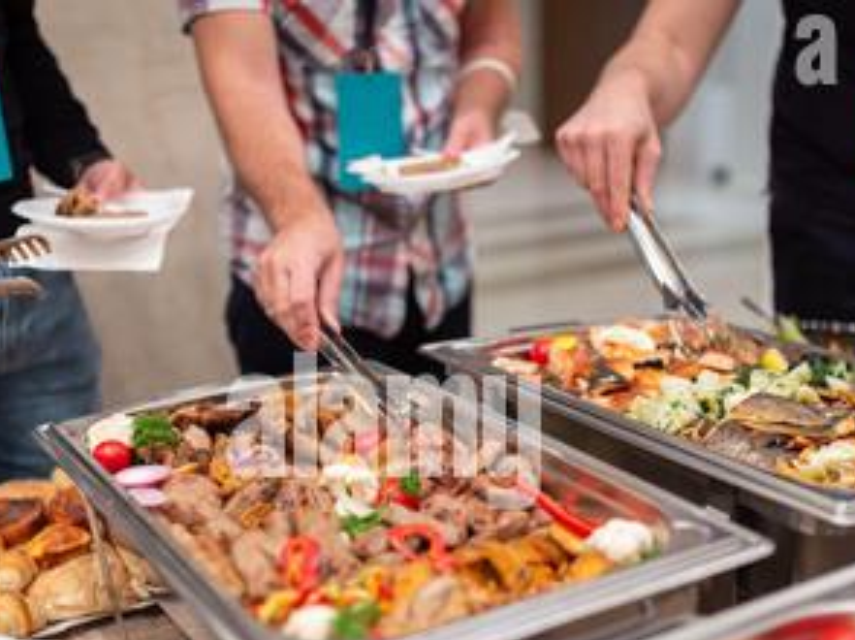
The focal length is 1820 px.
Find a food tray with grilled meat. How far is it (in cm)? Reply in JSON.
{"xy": [385, 551], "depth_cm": 128.5}
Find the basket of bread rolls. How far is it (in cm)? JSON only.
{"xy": [13, 560], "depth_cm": 146.7}
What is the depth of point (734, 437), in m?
1.41
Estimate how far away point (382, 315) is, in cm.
200.8
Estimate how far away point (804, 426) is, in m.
1.42
